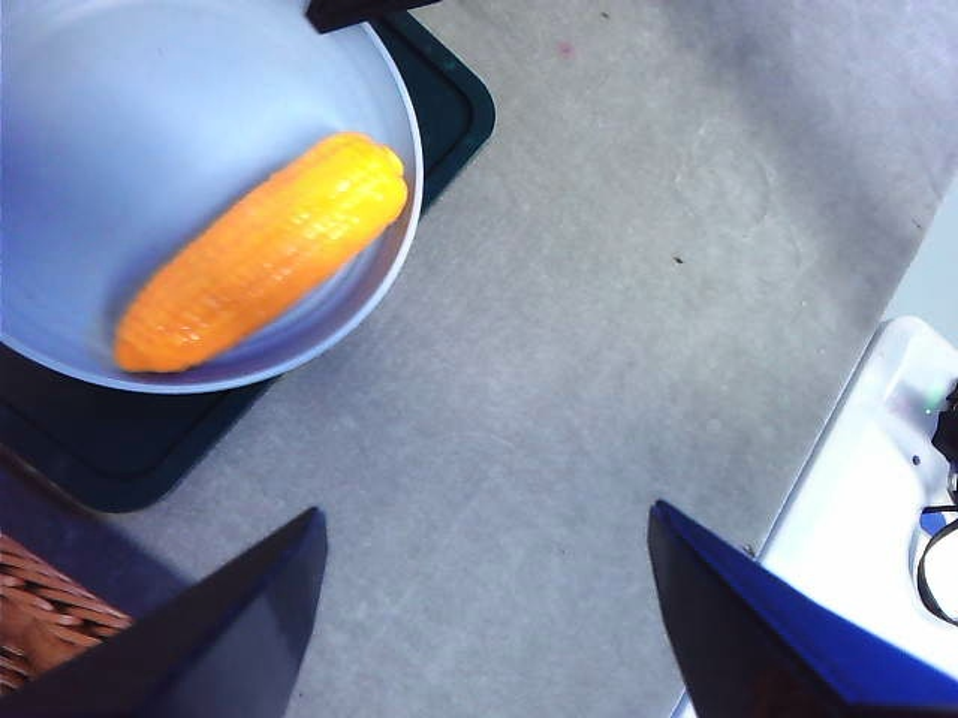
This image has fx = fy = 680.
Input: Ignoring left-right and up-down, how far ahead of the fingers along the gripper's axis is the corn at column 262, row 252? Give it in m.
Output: around 0.153 meters
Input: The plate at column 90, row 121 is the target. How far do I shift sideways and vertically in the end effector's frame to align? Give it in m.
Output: left by 0.167 meters and up by 0.064 meters
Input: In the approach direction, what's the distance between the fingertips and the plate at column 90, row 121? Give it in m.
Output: around 0.196 meters
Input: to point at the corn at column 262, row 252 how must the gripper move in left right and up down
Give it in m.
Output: left by 0.088 meters and up by 0.019 meters
